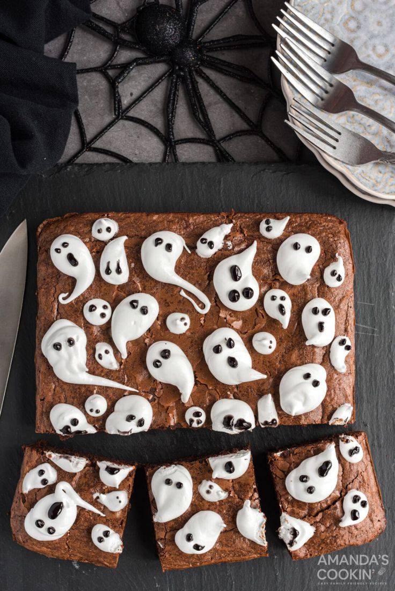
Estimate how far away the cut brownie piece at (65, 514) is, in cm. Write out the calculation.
Edge pixels: (14, 494), (127, 516)
Real size: about 8.2 cm
Size in the image = sqrt((127 - 14)^2 + (516 - 494)^2) = 115 px
Focal length: about 960 px
Distance from the camera = focal length * real size / size in the image = 960 * 8.2 / 115 = 68.5 cm
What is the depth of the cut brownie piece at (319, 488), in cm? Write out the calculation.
Edge pixels: (310, 443), (338, 550)
Real size: about 7.8 cm
Size in the image = sqrt((338 - 310)^2 + (550 - 443)^2) = 111 px
Distance from the camera = focal length * real size / size in the image = 960 * 7.8 / 111 = 67.5 cm
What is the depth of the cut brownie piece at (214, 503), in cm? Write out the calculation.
Edge pixels: (154, 533), (265, 515)
Real size: about 7.9 cm
Size in the image = sqrt((265 - 154)^2 + (533 - 515)^2) = 112 px
Distance from the camera = focal length * real size / size in the image = 960 * 7.9 / 112 = 67.7 cm
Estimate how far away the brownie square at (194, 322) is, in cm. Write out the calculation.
Edge pixels: (35, 322), (355, 322)
Real size: about 22.4 cm
Size in the image = 355 - 35 = 320 px
Distance from the camera = focal length * real size / size in the image = 960 * 22.4 / 320 = 67.2 cm
